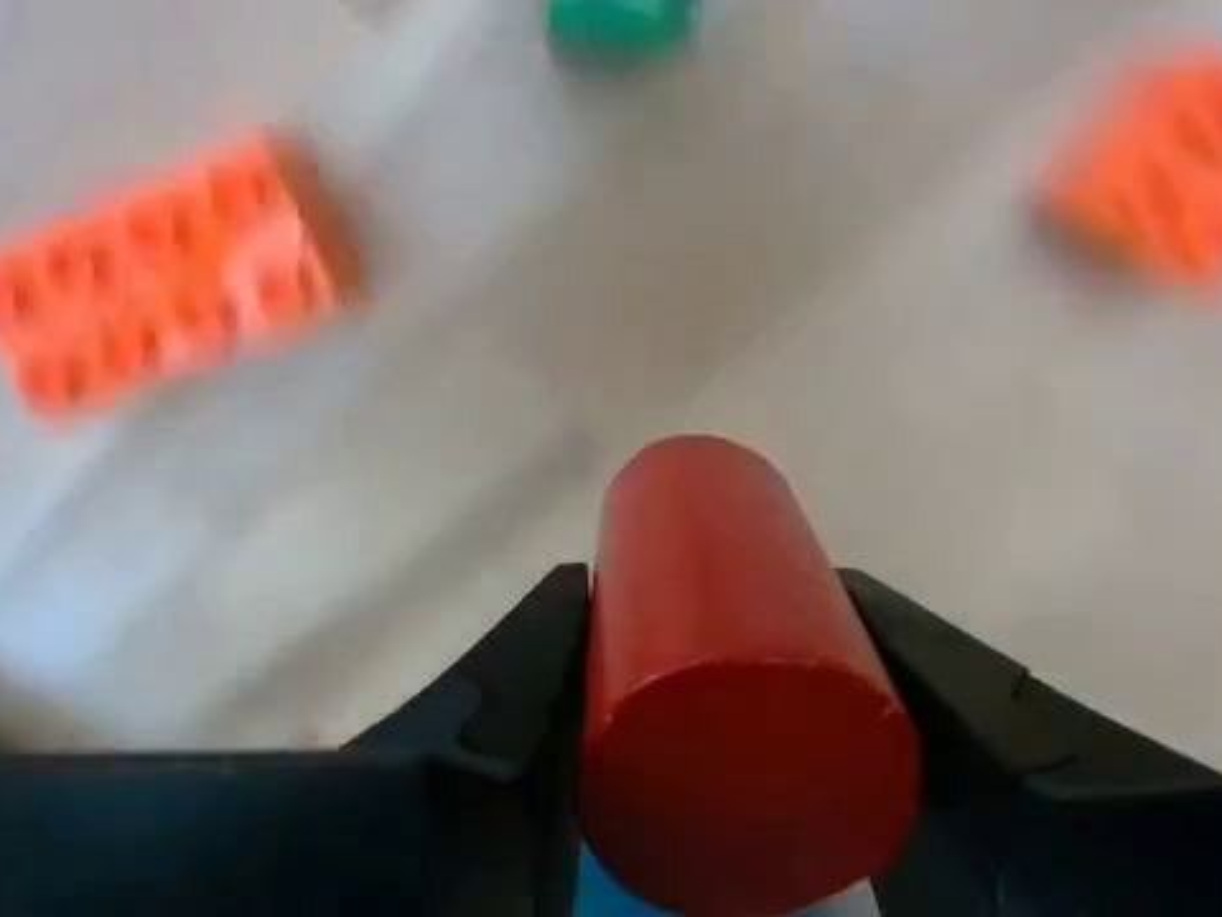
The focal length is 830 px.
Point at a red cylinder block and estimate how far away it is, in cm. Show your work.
Position in the image: (747, 747)
Edge pixels: (589, 675), (884, 675)
Span in the image = 884 - 589 = 295 px
True span ~ 2.5 cm
Distance = focal length * true span / span in the image = 830 * 2.5 / 295 = 7.0 cm
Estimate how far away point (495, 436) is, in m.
0.180
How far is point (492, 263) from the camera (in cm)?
16.7
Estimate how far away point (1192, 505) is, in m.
0.190
